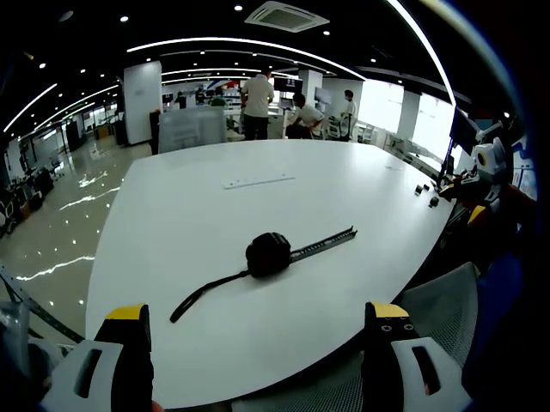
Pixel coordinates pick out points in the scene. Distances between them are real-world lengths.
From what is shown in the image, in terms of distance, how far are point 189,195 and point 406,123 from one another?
5790 millimetres

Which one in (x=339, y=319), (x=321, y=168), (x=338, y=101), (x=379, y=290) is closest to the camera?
(x=339, y=319)

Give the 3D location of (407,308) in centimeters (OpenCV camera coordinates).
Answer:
(31.9, 20.4, 27.5)

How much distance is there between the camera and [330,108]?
5.53 meters

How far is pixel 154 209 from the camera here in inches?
19.66

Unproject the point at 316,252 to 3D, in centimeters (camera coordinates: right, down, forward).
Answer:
(12.0, 8.3, 40.8)

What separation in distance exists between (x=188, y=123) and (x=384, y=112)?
226.55 inches

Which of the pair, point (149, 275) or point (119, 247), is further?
point (119, 247)

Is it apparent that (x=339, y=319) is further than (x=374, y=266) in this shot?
No

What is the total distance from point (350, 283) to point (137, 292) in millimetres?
445

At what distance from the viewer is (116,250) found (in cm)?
35.6

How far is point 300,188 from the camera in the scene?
2.138 feet

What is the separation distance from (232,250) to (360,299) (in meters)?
0.30

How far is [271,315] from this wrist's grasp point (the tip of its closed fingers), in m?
0.21

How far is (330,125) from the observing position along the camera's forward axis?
150.27 inches

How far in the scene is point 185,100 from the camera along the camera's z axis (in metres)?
4.74

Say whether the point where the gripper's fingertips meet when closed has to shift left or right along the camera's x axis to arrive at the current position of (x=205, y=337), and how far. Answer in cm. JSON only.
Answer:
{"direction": "left", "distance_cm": 10.1}

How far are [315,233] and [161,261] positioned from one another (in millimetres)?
385

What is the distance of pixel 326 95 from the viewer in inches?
191.65

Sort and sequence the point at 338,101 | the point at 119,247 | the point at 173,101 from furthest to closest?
the point at 338,101 > the point at 173,101 > the point at 119,247

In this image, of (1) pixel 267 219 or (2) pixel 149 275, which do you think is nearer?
(2) pixel 149 275

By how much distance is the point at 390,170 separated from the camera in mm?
991

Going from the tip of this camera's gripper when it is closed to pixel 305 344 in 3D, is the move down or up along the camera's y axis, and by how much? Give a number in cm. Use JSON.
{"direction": "down", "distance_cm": 15.2}

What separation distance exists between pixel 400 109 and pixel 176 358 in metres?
6.23

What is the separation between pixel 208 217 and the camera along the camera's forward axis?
0.49 metres

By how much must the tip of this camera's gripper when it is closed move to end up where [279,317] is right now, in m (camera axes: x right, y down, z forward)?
(0.022, 0.116, 0.169)

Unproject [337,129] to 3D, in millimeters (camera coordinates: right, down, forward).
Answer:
(1706, -2081, 3716)
